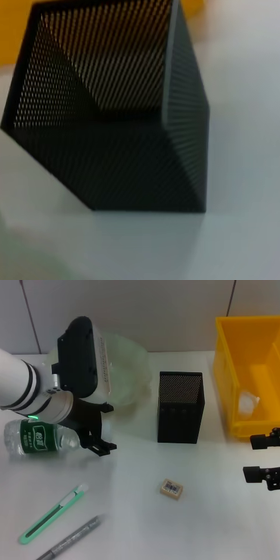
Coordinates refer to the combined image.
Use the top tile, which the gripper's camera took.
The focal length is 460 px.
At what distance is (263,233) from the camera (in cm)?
25.2

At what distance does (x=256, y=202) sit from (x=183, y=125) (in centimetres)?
7.6

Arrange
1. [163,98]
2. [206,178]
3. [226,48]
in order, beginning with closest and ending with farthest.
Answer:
[163,98]
[206,178]
[226,48]

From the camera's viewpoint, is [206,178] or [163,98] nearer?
[163,98]

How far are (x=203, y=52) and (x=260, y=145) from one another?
0.080m

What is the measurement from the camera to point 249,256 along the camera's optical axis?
0.248 meters

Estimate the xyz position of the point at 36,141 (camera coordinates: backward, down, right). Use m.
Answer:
(-0.199, 0.001, -0.045)

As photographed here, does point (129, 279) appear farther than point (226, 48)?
No

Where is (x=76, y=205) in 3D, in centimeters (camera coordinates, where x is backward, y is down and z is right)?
(-28.9, 4.2, -4.0)

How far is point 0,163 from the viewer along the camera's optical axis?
32.2 centimetres

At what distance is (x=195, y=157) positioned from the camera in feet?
0.792

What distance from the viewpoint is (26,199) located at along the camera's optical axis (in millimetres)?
302

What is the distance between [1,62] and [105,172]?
18.2 centimetres

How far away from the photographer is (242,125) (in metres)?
0.284

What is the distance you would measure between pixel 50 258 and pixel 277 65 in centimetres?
18.2

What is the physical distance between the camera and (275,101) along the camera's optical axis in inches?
11.27

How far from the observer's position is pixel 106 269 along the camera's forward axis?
26.5 cm
